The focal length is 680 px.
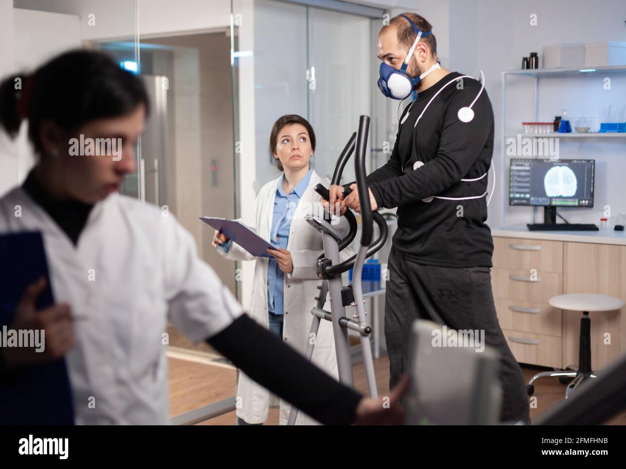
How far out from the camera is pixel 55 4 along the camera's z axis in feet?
5.32

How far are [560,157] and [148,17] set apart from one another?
248 centimetres

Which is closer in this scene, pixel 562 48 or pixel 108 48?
pixel 108 48

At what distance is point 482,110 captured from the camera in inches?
73.7

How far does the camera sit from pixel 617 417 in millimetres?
2892

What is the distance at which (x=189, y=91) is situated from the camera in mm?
4274

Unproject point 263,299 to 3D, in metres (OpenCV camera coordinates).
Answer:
(-0.18, 0.23, 2.45)

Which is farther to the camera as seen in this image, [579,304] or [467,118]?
[579,304]

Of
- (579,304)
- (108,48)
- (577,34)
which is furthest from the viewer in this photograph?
(577,34)

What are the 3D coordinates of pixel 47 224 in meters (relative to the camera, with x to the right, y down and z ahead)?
(-0.28, -0.01, 0.73)

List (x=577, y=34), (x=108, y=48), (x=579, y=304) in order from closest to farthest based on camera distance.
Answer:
(x=108, y=48)
(x=579, y=304)
(x=577, y=34)

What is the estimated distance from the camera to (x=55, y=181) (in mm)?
725

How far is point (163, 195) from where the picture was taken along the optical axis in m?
4.34

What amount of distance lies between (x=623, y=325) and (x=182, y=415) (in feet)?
7.19

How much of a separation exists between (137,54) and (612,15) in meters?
2.92

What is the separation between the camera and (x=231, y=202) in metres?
4.33

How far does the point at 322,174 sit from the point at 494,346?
191 centimetres

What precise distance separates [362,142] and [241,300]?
1754 millimetres

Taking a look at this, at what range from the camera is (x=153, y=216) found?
769mm

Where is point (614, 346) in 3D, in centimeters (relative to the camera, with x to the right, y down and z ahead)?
(152, 56, 345)

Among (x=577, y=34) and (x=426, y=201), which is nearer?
(x=426, y=201)

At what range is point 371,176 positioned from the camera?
6.66 ft

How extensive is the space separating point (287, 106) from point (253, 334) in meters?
2.69
